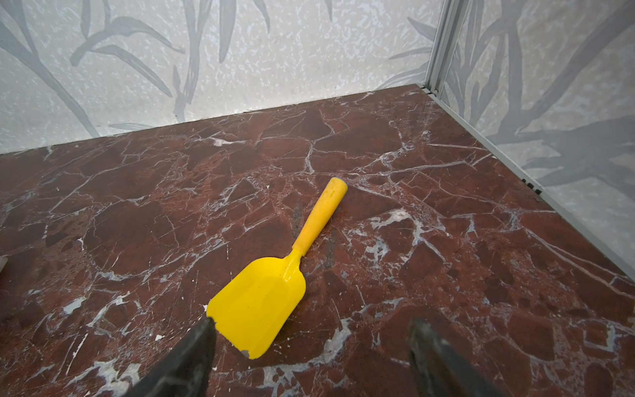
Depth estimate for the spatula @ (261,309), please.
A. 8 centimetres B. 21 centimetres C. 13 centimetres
B

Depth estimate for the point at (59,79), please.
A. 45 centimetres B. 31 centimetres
A

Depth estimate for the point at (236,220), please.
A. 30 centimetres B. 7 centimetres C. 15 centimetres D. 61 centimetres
A

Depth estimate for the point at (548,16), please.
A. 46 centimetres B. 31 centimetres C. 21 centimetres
B

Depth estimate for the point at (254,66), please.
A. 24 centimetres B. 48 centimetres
B

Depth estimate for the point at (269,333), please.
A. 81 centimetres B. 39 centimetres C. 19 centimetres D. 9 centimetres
C

